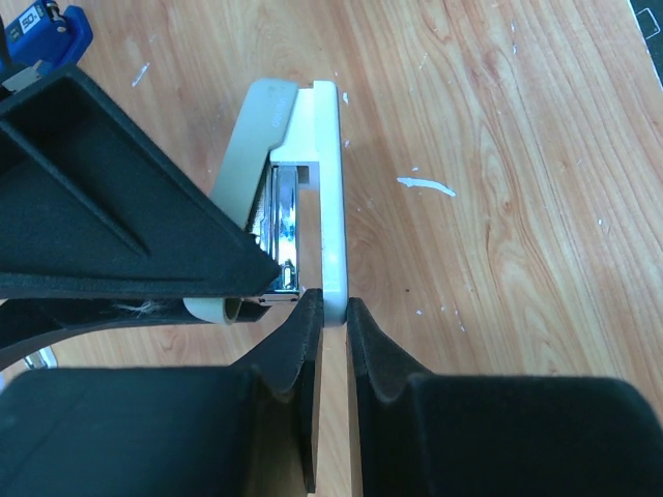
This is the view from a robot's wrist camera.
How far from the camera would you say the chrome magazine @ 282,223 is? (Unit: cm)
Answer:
Its depth is about 14.7 cm.
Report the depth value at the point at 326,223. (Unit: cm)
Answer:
Roughly 14.3 cm.
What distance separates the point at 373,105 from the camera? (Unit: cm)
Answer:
I'd say 23.2 cm.
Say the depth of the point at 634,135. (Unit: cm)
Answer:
Maybe 17.7 cm.
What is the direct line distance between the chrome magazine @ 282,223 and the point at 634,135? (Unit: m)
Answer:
roughly 0.160 m
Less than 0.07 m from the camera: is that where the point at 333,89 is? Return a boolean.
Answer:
False
